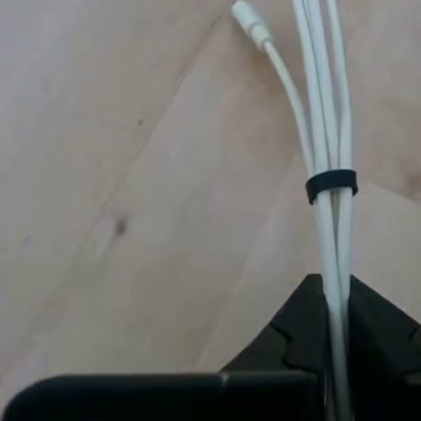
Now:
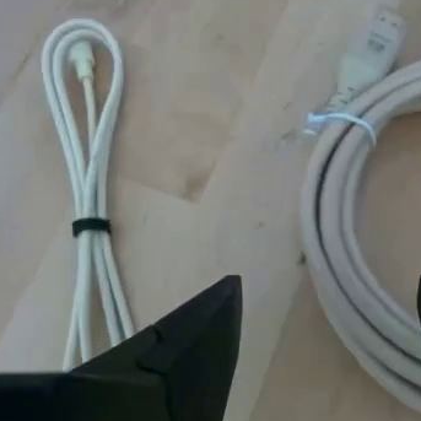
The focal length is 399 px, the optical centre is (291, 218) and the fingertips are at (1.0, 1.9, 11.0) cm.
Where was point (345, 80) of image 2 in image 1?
out of view
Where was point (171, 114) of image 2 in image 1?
[384, 105]
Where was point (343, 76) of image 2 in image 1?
out of view
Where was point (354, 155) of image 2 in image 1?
out of view
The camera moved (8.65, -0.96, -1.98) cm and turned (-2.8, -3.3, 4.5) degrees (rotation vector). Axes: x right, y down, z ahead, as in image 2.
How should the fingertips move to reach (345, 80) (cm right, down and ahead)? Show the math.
Same point in image 1: out of view, so can't triangulate
Depth by eye ≈ 15.2 cm
Right of the camera = (x − centre x) × depth ÷ focal length = (345 − 291) × 15.2 ÷ 399 = 2.1 cm
Down from the camera = (y − centre y) × depth ÷ focal length = (80 − 218) × 15.2 ÷ 399 = -5.3 cm
From the fingertips = (right, down, depth) − fingertips = (2.1, -5.3, 15.2) − (1.0, 1.9, 11.0) = (1.1, -7.2, 4.2) cm
Would closing now pinch that exact spot? no
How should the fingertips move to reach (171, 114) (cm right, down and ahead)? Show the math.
Same point in image 1: (384, 105)
Lens distortion: small
Corrected for the turn = (384, 105) rotated by (2.8, 3.3, -4.5) degrees = (400, 74)
Parallax in x = 400 − 171 = 229 px
Pixels from centre = 400 − 291 = 109 px
Depth = (focal length × move right − pixels from centre × move ahead) ÷ parallax = (399 × 8.65 − 109 × (-1.98)) ÷ 229 = (3451.35 − (-215.82)) ÷ 229 = 3667.17 ÷ 229 = 16.0 cm
Right of the camera = (x − centre x) × depth ÷ focal length = (171 − 291) × 16.0 ÷ 399 = -4.8 cm
Down from the camera = (y − centre y) × depth ÷ focal length = (114 − 218) × 16.0 ÷ 399 = -4.2 cm
From the fingertips = (right, down, depth) − fingertips = (-4.8, -4.2, 16.0) − (1.0, 1.9, 11.0) = (-5.8, -6.1, 5.0) cm
Would closing now pinch that exact spot? no
